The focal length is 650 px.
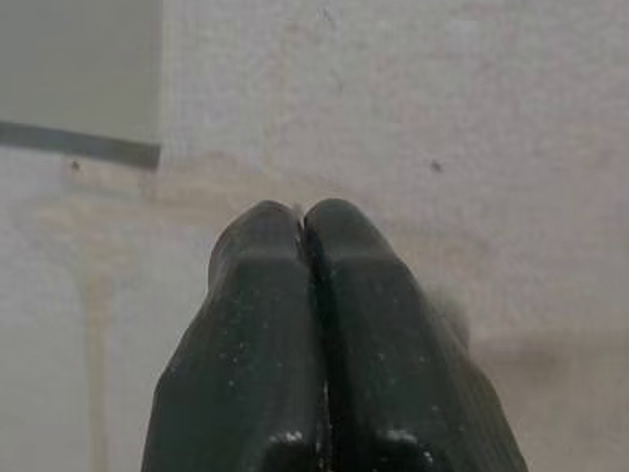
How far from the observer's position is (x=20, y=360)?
0.902ft

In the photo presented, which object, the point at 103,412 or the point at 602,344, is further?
the point at 103,412

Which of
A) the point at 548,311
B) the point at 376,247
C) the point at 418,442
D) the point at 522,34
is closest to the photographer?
the point at 418,442

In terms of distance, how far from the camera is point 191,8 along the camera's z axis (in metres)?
0.188

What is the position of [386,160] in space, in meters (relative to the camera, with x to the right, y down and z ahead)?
(0.021, -0.023, 0.200)

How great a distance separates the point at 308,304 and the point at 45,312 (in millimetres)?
217

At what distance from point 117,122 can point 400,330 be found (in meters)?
0.166

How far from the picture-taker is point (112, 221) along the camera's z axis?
0.229 metres

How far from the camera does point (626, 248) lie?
0.206m

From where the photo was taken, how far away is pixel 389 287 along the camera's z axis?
73 millimetres

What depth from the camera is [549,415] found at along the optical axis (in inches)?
9.39

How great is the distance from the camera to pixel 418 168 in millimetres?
200

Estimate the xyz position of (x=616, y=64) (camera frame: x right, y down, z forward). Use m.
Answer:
(0.081, -0.047, 0.185)

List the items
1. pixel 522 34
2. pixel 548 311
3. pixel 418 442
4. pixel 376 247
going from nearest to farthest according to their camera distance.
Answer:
pixel 418 442 < pixel 376 247 < pixel 522 34 < pixel 548 311

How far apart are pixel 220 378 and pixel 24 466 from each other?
0.967ft

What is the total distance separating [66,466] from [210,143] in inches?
7.32

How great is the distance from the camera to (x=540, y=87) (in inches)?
7.42

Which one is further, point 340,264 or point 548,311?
point 548,311

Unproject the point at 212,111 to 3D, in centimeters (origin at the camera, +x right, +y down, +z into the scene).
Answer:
(-3.2, -3.9, 20.1)

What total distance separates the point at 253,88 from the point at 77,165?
0.072 m

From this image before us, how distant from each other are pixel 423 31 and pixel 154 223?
11.0 centimetres

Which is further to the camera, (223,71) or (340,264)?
(223,71)

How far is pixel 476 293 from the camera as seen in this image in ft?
0.715
